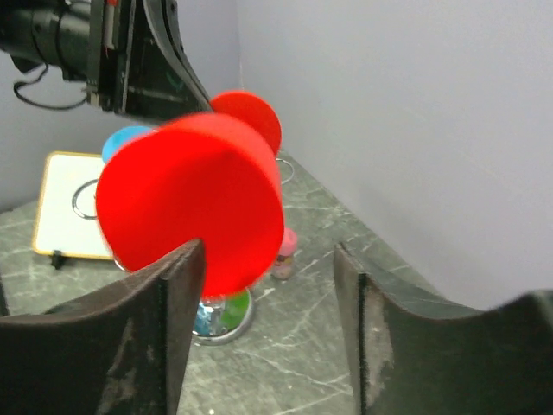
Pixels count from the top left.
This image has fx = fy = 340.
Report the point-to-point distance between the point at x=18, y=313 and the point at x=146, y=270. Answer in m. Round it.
About 0.70 m.
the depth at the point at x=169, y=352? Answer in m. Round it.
About 0.10 m.
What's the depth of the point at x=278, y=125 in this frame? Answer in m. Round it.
About 0.29 m.
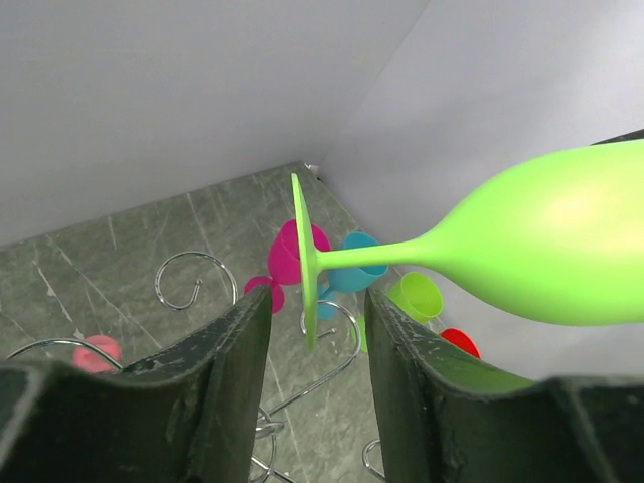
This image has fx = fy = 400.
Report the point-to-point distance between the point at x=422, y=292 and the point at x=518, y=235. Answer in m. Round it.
About 0.55 m.
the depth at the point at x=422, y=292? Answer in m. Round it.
About 0.68 m.
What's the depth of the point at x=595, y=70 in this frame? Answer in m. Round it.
About 0.59 m.
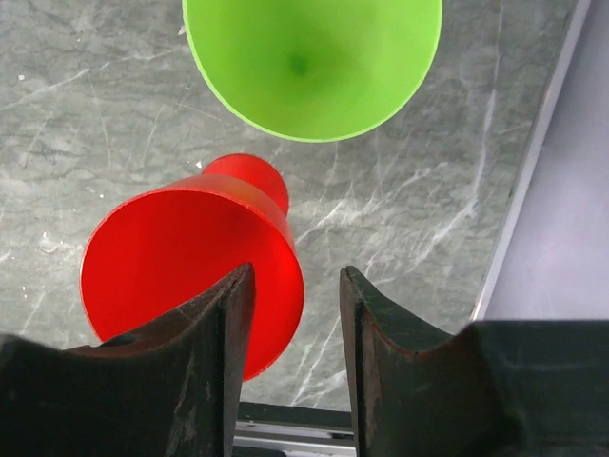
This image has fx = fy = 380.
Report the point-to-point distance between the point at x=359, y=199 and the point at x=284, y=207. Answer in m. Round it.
About 0.06 m.
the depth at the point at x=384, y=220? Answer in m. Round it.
About 0.31 m.
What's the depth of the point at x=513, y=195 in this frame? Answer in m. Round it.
About 0.32 m.
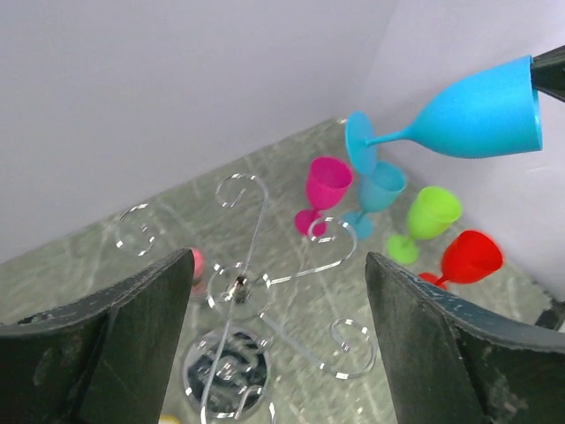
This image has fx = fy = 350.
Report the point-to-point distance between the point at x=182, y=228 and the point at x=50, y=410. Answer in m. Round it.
About 0.67 m.
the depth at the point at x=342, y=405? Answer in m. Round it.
About 0.56 m.
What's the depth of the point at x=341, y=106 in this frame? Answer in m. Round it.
About 0.99 m.
